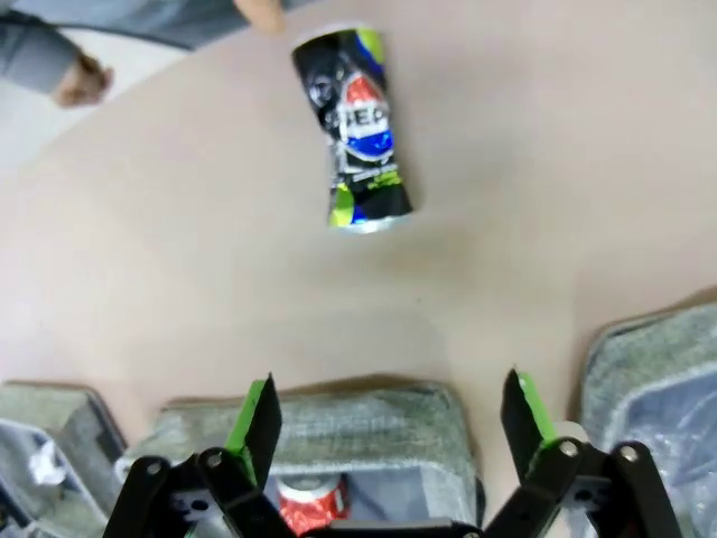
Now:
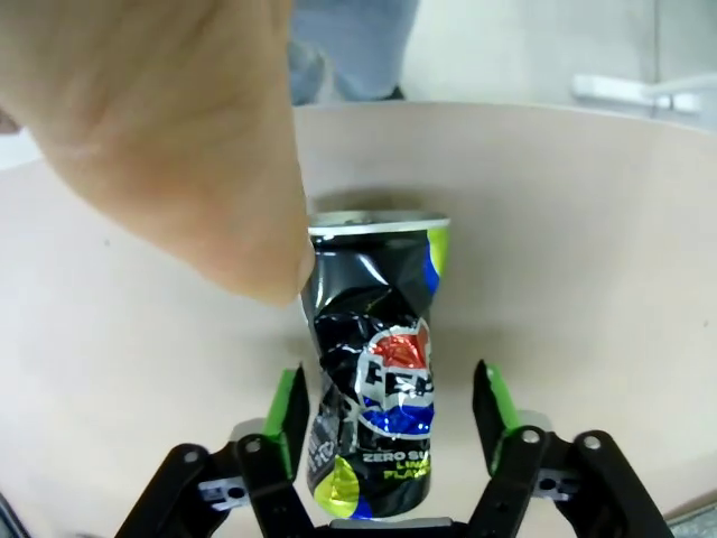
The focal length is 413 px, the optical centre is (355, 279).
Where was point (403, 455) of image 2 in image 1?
[378, 171]
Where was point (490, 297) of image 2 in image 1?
[432, 91]
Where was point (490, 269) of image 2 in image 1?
[427, 73]
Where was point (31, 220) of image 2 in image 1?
[136, 124]
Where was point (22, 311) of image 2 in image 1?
[129, 191]
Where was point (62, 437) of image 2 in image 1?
[157, 290]
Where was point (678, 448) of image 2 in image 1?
[656, 218]
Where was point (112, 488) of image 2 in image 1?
[196, 325]
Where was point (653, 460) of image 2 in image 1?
[633, 227]
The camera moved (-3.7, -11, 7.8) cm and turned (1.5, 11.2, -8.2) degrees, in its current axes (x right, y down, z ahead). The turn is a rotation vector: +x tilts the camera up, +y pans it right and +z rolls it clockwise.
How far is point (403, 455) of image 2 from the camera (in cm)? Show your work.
Match in image 1: (378, 171)
Lens distortion: too large to triangulate
Depth ≈ 12.9 cm
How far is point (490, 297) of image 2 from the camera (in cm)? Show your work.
Match in image 1: (432, 91)
Lens distortion: too large to triangulate
Depth ≈ 15.8 cm
